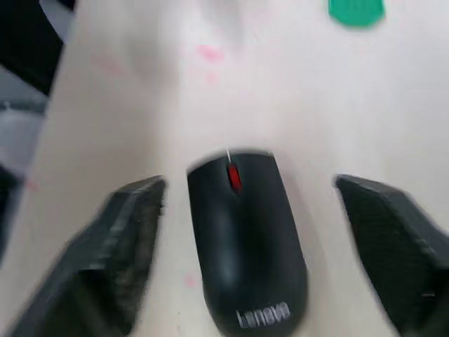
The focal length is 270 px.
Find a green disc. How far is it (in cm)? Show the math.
Pixel: (356, 13)
Edge pixels: (330, 13), (384, 13)
Size in pixels = 384 − 330 = 54 px
Real size ≈ 4.4 cm
Depth = focal length × real size / size in pixels = 270 × 4.4 / 54 = 22.0 cm
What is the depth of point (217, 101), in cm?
20.6
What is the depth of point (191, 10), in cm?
23.8
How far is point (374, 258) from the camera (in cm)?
7.7
